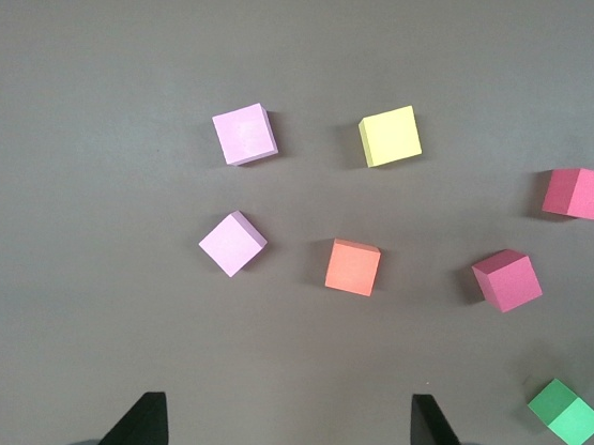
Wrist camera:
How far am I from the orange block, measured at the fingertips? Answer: 39.3cm in a straight line.
